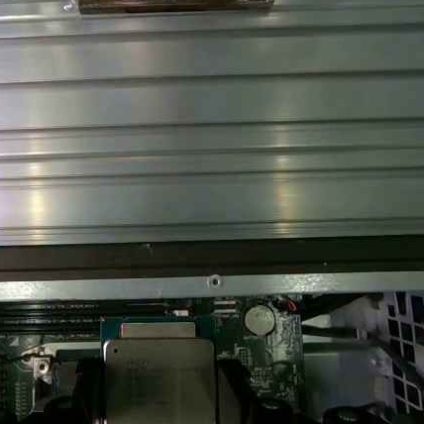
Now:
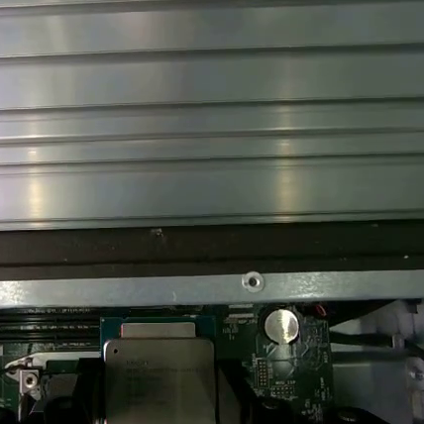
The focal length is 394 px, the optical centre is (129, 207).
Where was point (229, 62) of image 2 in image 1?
[216, 87]
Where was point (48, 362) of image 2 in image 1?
[57, 351]
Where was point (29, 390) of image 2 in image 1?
[41, 375]
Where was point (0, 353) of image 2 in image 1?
[16, 343]
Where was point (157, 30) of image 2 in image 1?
[152, 58]
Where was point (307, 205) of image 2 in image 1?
[286, 214]
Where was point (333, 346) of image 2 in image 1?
[305, 337]
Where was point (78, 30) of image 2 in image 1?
[83, 57]
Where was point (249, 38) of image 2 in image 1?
[234, 65]
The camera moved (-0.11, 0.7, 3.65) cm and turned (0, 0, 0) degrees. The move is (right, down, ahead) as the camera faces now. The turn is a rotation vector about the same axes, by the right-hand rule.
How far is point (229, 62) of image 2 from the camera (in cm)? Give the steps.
In image 1: (216, 87)
Lens distortion: small
Without the rotation = (216, 87) rotated by (0, 0, 0) degrees = (216, 87)
Shift in y = 87 - 62 = 25 px
Pixels from centre = 87 - 207 = -120 px
Depth = (focal length · move down - pixels from centre · move ahead) / shift = (394 · 0.7 - (-120) · 3.65) / 25 = (275.8 - (-438)) / 25 = 713.8 / 25 = 28.6 cm
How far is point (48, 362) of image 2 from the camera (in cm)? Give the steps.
In image 1: (57, 351)
Lens distortion: small
Without the rotation = (57, 351) rotated by (0, 0, 0) degrees = (57, 351)
Shift in y = 351 - 362 = -11 px
Pixels from centre = 351 - 207 = 144 px
Depth = (focal length · move down - pixels from centre · move ahead) / shift = (394 · 0.7 - 144 · 3.65) / (-11) = (275.8 - 525.6) / (-11) = -249.8 / (-11) = 22.7 cm
